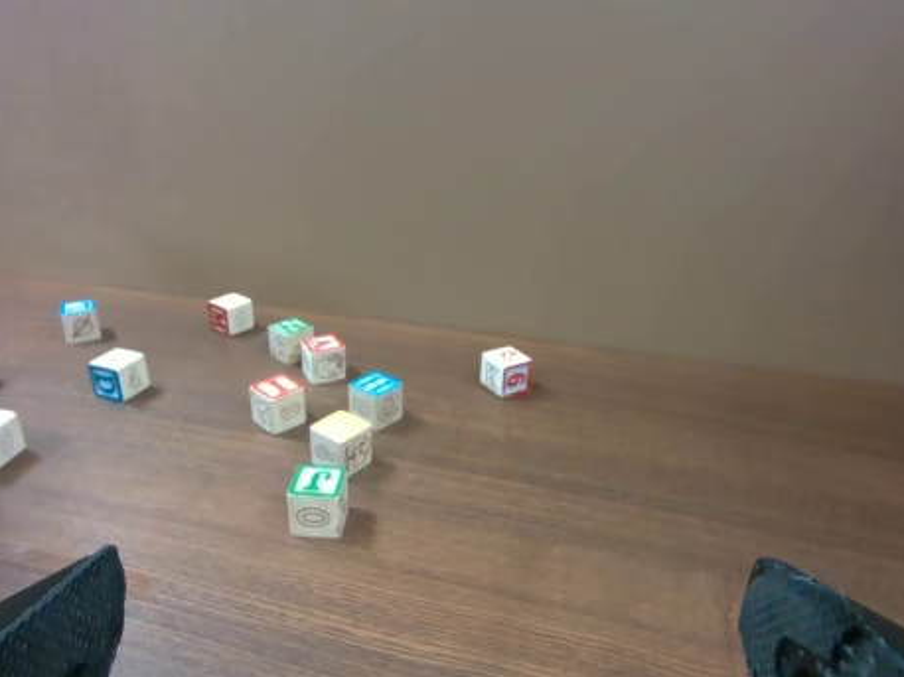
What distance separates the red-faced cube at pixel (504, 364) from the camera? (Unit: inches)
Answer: 20.4
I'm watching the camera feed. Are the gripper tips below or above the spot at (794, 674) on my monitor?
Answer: above
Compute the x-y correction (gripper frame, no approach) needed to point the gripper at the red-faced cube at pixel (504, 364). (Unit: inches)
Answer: right: 2.1 / down: 6.0
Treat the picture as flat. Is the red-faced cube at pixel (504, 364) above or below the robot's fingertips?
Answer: above
